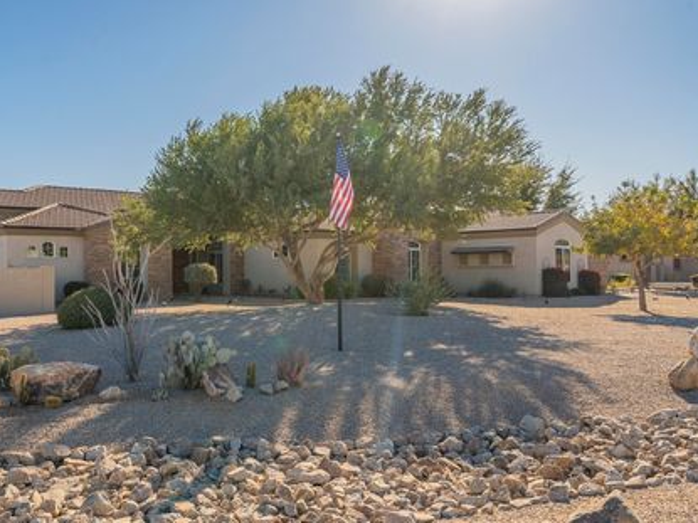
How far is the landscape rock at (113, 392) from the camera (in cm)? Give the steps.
Endpoints: (98, 396), (125, 391)
Real span ≈ 33.6 cm
Apparent span = sqrt((125 - 98)^2 + (396 - 391)^2) = 27 px
Focal length ≈ 670 px
Depth = focal length * real span / apparent span = 670 * 33.6 / 27 = 833.8 cm
